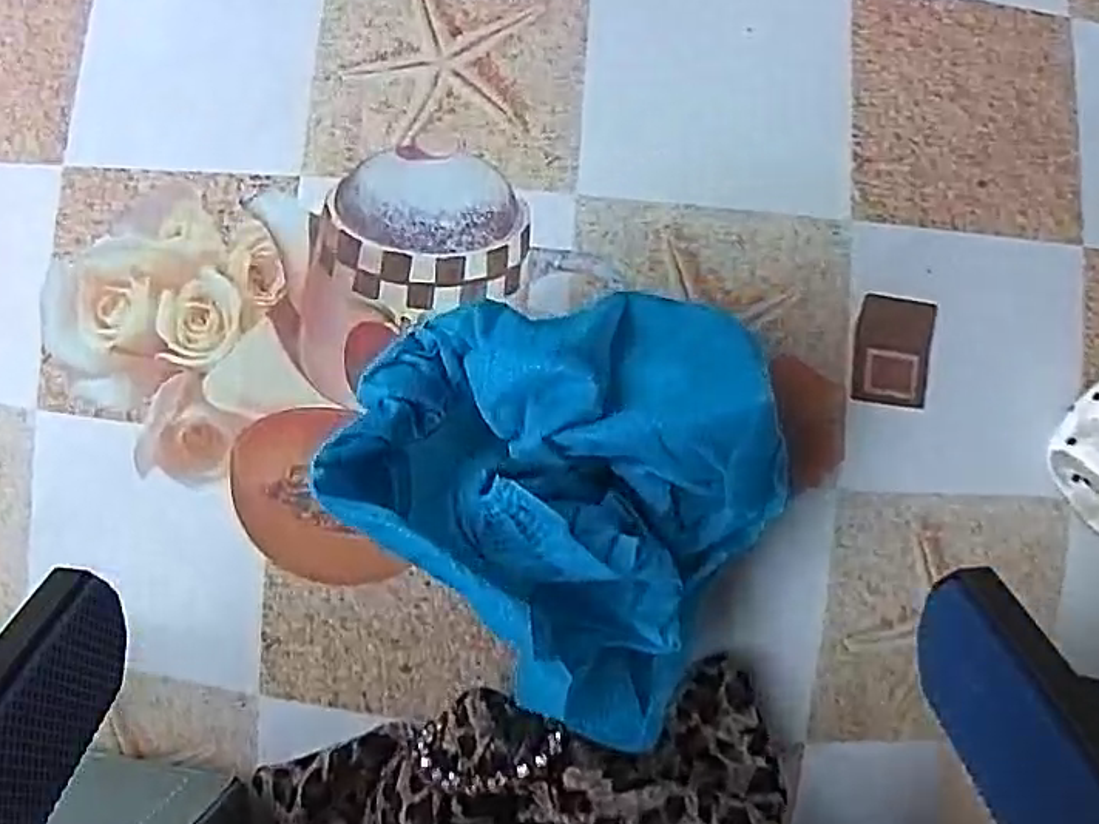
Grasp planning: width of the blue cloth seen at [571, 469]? approximately 8.2 centimeters
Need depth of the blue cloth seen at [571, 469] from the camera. approximately 17.3 centimeters
